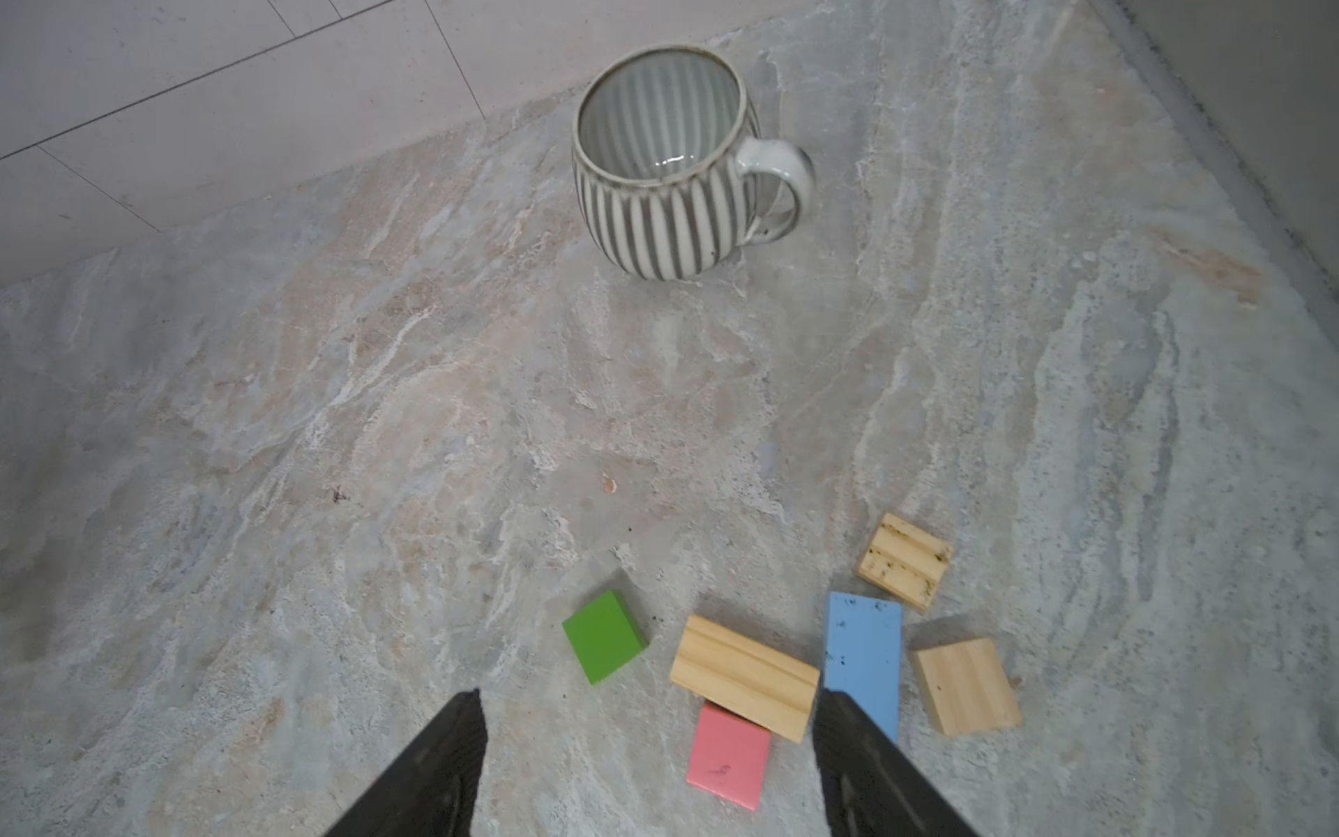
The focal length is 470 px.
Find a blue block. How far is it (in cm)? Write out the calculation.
Pixel: (862, 653)
Opposite edges: (823, 665), (899, 669)
Apparent size = √((899 - 823)² + (669 - 665)²) = 76 px
Actual size ≈ 3.1 cm
Depth = focal length × actual size / apparent size = 470 × 3.1 / 76 = 19.2 cm
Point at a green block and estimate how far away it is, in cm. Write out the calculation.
Pixel: (605, 637)
Opposite edges: (574, 652), (634, 619)
Apparent size = √((634 - 574)² + (652 - 619)²) = 68 px
Actual size ≈ 3.2 cm
Depth = focal length × actual size / apparent size = 470 × 3.2 / 68 = 22.1 cm
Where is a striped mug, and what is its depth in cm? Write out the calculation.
Pixel: (667, 182)
Opposite edges: (579, 202), (757, 124)
Apparent size = √((757 - 579)² + (202 - 124)²) = 194 px
Actual size ≈ 9.5 cm
Depth = focal length × actual size / apparent size = 470 × 9.5 / 194 = 23.0 cm
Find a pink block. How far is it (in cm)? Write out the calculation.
Pixel: (727, 754)
Opposite edges: (693, 748), (765, 764)
Apparent size = √((765 - 693)² + (764 - 748)²) = 74 px
Actual size ≈ 3.1 cm
Depth = focal length × actual size / apparent size = 470 × 3.1 / 74 = 19.7 cm
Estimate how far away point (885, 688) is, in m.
0.196
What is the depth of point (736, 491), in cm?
24.6
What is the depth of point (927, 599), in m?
0.203
